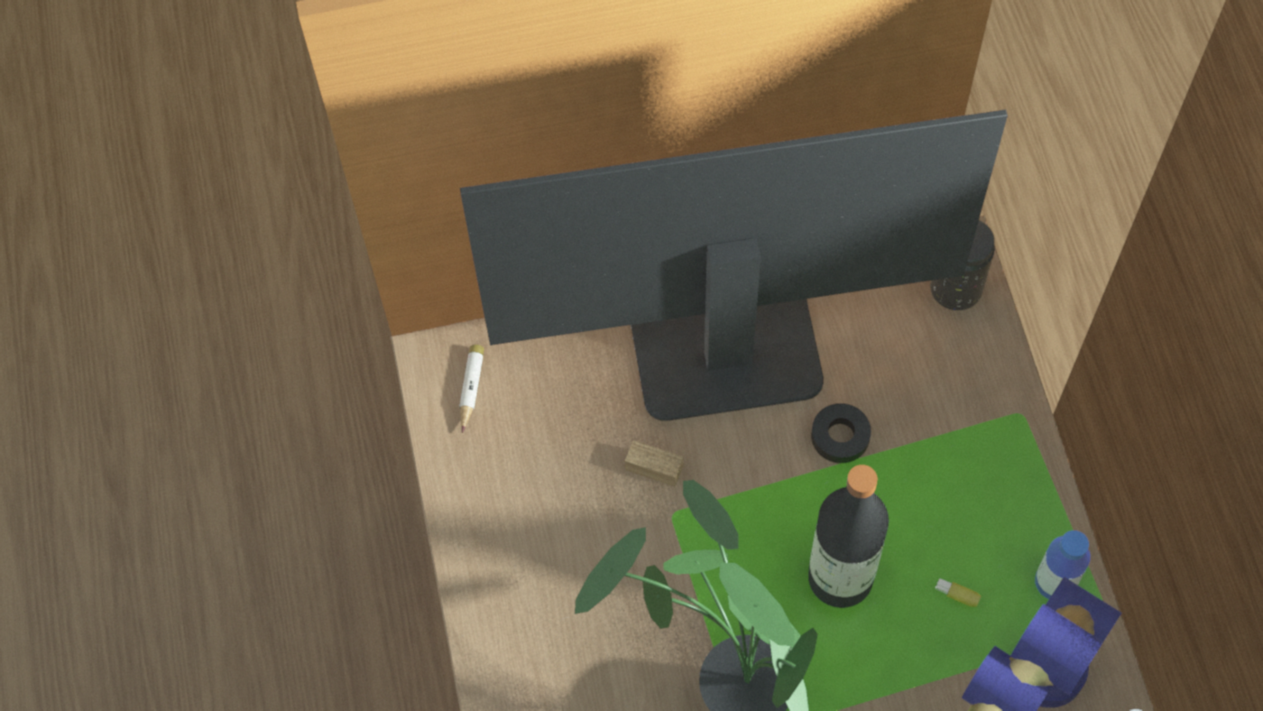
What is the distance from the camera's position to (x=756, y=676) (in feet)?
7.09

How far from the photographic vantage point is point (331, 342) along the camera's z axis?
347.7 centimetres

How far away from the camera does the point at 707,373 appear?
2414 millimetres

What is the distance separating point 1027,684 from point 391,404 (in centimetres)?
166.9

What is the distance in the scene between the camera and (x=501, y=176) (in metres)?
2.44

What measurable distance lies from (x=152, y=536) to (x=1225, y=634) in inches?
68.36

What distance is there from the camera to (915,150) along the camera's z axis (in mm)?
2071

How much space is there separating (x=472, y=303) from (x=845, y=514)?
79.8 centimetres

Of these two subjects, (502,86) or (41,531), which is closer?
(502,86)

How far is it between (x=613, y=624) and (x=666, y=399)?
0.943 ft

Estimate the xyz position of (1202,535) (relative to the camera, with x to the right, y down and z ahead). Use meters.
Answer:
(0.756, 0.238, 2.634)

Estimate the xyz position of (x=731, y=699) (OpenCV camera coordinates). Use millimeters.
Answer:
(108, 372, 2150)

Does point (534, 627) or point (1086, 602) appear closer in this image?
point (1086, 602)

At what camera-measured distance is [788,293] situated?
7.620 feet

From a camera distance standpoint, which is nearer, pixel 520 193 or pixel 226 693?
pixel 520 193

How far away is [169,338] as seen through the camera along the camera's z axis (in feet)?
11.44

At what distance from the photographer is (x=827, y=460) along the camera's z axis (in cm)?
237.2
